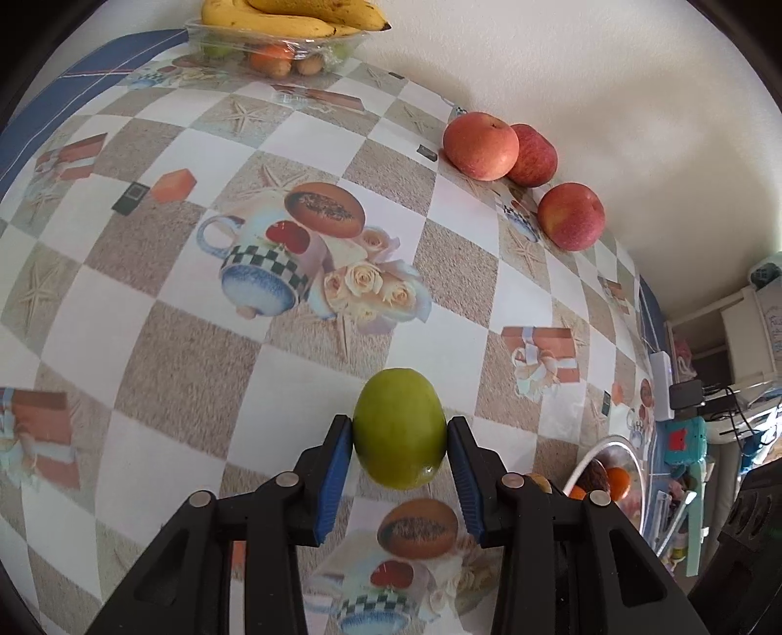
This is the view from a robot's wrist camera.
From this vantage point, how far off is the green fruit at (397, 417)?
From the viewpoint of this photo, the green fruit at (397, 417) is 11 cm away.

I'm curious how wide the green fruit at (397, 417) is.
The green fruit at (397, 417) is roughly 4 cm across.

